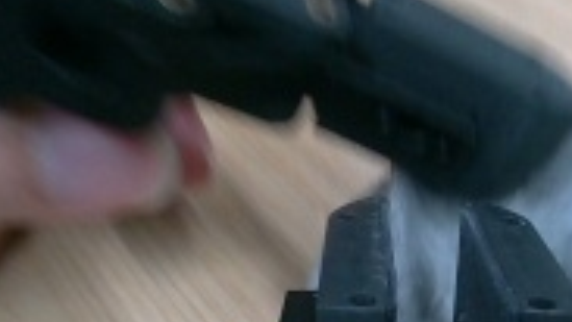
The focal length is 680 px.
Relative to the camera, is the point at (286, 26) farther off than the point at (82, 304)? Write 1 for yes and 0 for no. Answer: 0
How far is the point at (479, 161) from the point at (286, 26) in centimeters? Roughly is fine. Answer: 3cm
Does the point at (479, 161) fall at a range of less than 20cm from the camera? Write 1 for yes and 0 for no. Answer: 1
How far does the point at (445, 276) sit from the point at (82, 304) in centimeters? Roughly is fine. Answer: 9cm
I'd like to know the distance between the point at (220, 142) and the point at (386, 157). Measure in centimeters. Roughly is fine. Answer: 7cm
